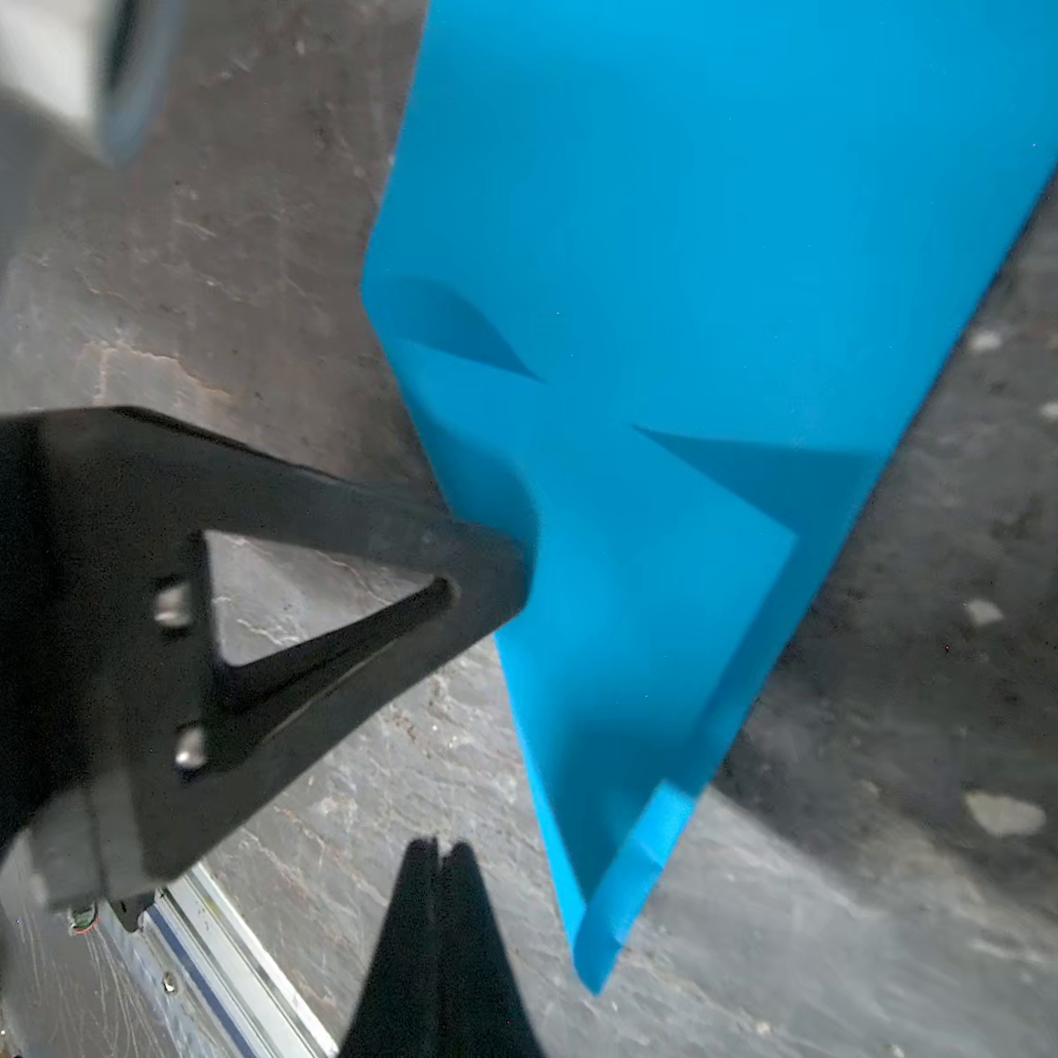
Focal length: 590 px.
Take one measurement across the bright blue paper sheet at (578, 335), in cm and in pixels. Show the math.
Physical size ≈ 10.2 cm
Edge pixels: (377, 224), (866, 495)
Size in the image = sqrt((866 - 377)^2 + (495 - 224)^2) = 559 px
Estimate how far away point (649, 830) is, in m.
0.11
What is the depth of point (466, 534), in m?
0.11
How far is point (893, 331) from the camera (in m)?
0.08
